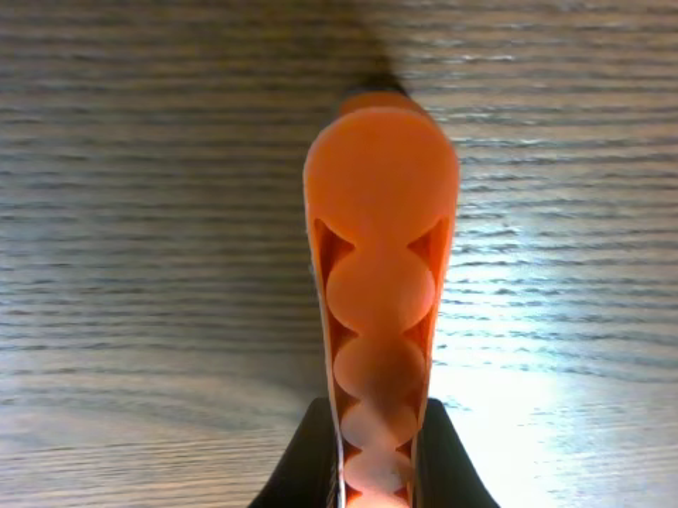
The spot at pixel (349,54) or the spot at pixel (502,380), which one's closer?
the spot at pixel (349,54)

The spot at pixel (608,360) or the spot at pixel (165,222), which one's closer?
the spot at pixel (165,222)

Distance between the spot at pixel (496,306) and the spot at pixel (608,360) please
3.4 centimeters

